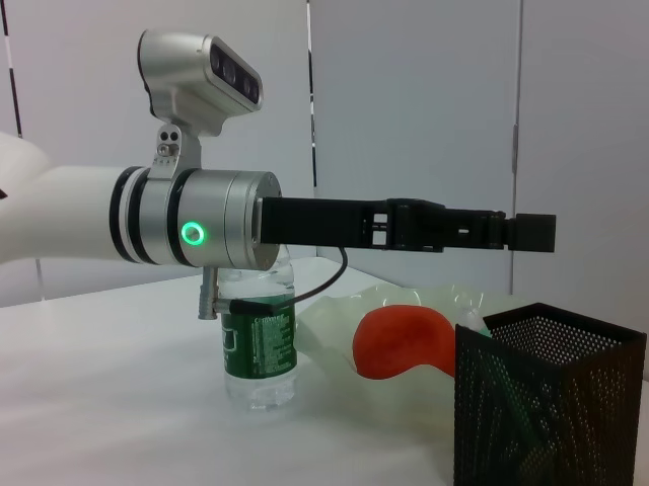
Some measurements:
Input: distance from camera to the point at column 512, row 316 in centimeters?
Output: Somewhere near 36.4 cm.
Input: Which of the point at column 344, row 117 and the point at column 445, row 24 is the camera farther from?
Output: That would be the point at column 344, row 117.
Input: Compared with the point at column 433, row 460, is the point at column 37, row 81 closer to the camera?
Output: no
Input: How far is the point at column 311, row 268 from where the picture was taken in centimeters?
Output: Close to 92.1 cm.
